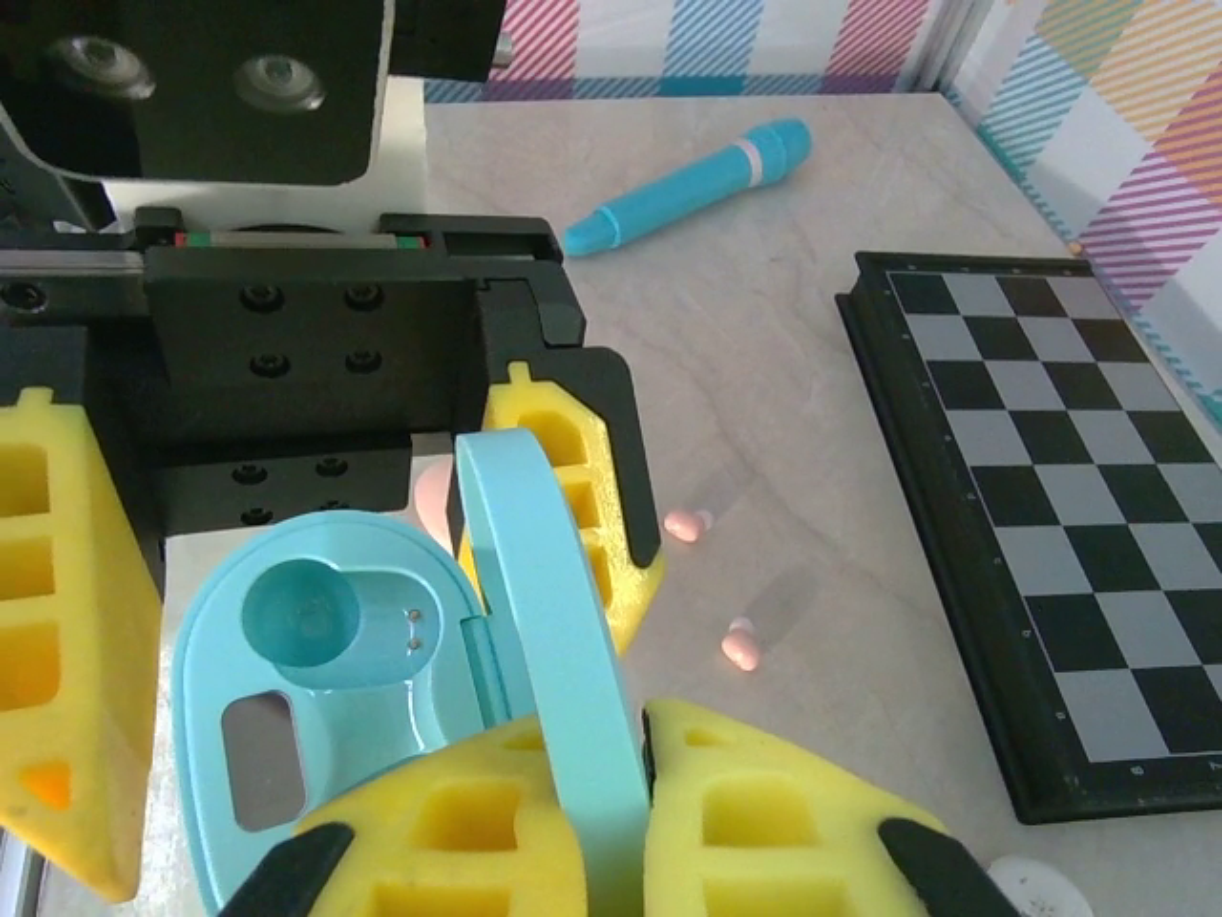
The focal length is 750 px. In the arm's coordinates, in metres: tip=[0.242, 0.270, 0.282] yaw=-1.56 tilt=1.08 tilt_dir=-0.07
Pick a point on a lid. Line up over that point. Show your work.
Lid: pixel (554, 631)
Where the gripper would land: (614, 744)
Error right in the picture ≈ -0.011 m
Error up in the picture ≈ 0.001 m
Picture right, in the arm's axes = (cos(yaw), sin(yaw)) = (cos(-1.56), sin(-1.56)) = (0.011, -1.000)
Picture up, in the arm's axes = (-sin(yaw), cos(yaw)) = (1.000, 0.011)
Move = error right × picture right + error up × picture up = -0.011 × (0.011, -1.000) + 0.001 × (1.000, 0.011) = (0.001, 0.011) m
New position = tip + move = (0.242, 0.270) + (0.001, 0.011) = (0.243, 0.281) m
Distance to move = √(0.001² + 0.011²) = 0.011 m
Lined up already (within 0.02 m)? 0.011 < 0.02, so yes
